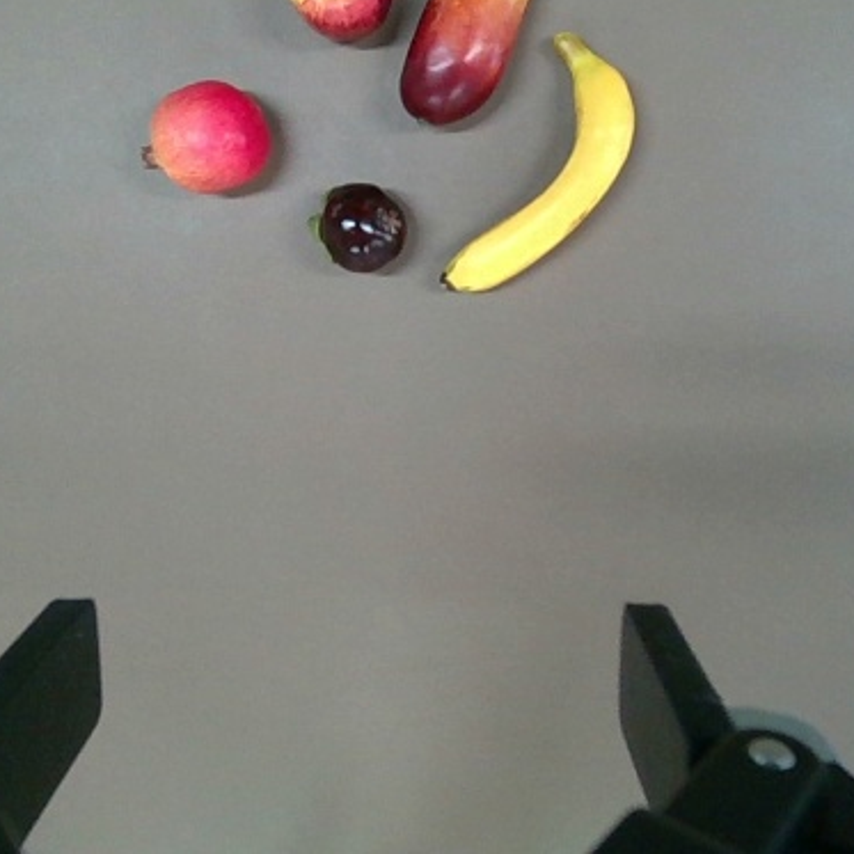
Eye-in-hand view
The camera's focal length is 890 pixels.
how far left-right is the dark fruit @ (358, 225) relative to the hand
Left: 1.1 in.

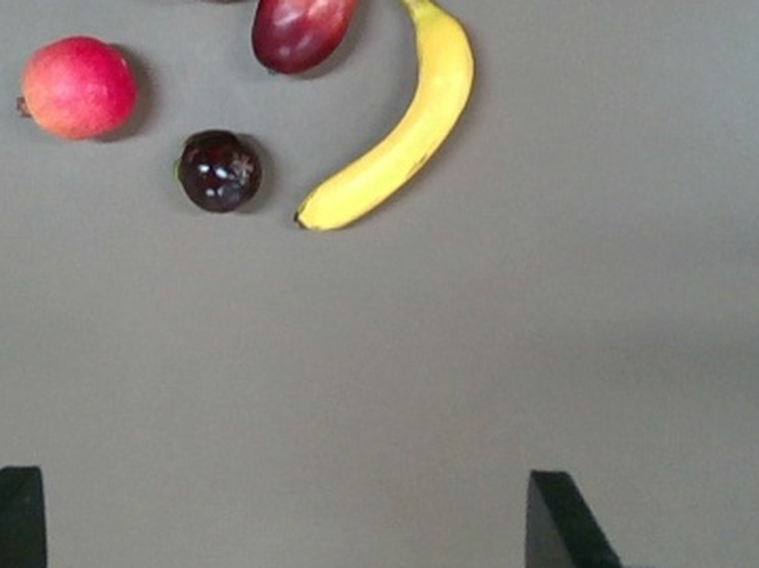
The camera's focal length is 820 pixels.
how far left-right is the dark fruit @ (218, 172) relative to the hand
Left: 2.9 in.

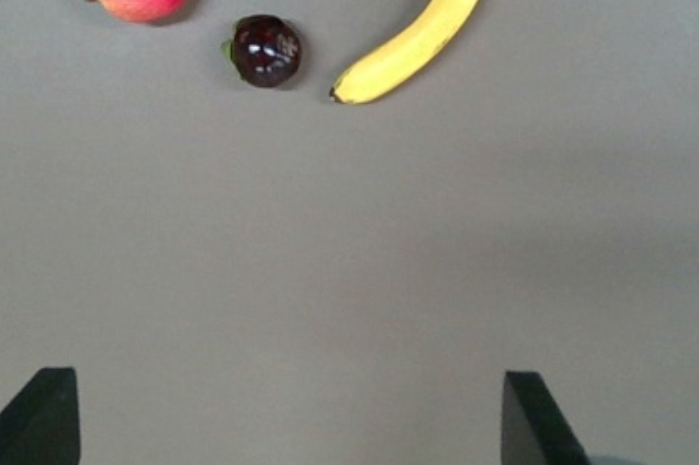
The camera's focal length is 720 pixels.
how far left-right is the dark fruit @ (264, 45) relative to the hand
Left: 1.9 in.

